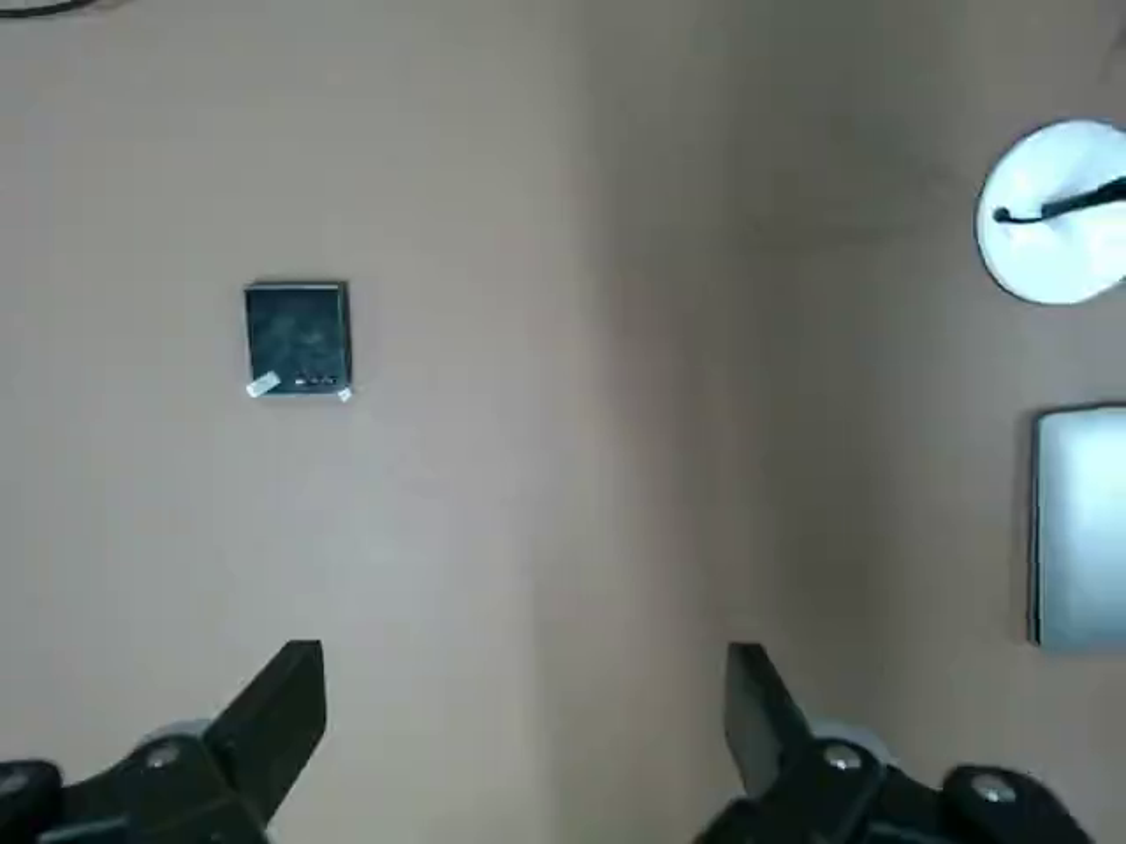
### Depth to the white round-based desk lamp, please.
53.9 centimeters

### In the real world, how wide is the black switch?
7.7 centimeters

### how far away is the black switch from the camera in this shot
52.5 centimeters

